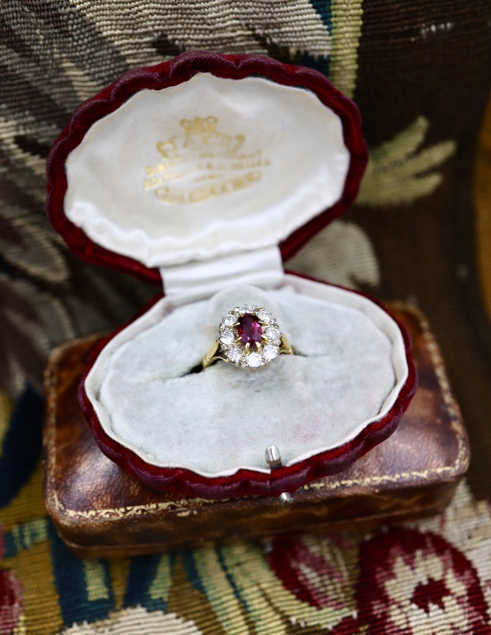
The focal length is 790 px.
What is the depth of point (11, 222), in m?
0.188
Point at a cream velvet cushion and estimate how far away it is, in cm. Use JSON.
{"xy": [247, 399], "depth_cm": 15.3}
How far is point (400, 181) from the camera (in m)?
0.202
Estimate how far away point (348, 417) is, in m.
0.150
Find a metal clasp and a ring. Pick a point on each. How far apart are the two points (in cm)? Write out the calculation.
Metal clasp: pixel (276, 465), depth ≈ 14.0 cm
Ring: pixel (248, 339), depth ≈ 15.1 cm
Difference in the image plane ≈ 2.3 cm
Depth difference = 15.1 − 14.0 = 1.1 cm
Distance = √(difference in the image plane² + depth difference²) = √(2.3² + 1.1²) = 2.5 cm
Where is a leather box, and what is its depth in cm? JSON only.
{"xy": [316, 507], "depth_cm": 16.1}
